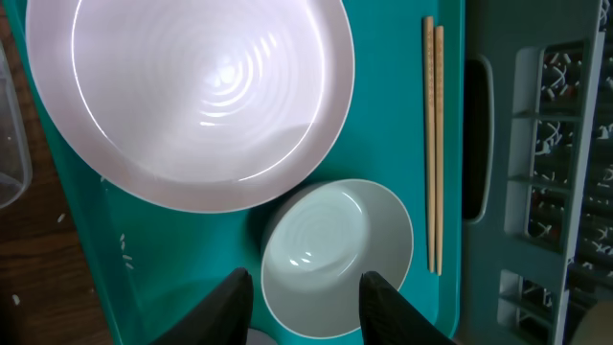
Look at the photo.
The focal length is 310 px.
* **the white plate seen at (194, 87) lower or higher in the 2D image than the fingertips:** higher
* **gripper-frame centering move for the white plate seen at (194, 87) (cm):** left: 7 and up: 3
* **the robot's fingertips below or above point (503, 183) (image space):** below
